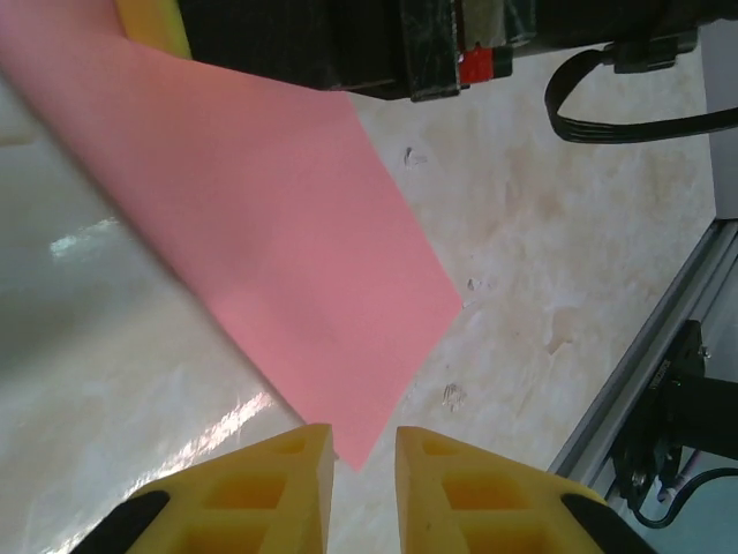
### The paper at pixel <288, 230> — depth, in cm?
~16.2 centimetres.

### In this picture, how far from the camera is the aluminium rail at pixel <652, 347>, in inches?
~15.6 inches.

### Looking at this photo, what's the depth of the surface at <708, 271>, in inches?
~19.5 inches.

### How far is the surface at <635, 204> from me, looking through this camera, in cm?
~35.9 centimetres.

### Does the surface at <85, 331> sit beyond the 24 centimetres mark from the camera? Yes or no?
No.

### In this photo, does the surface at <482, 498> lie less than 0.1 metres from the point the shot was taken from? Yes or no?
Yes.

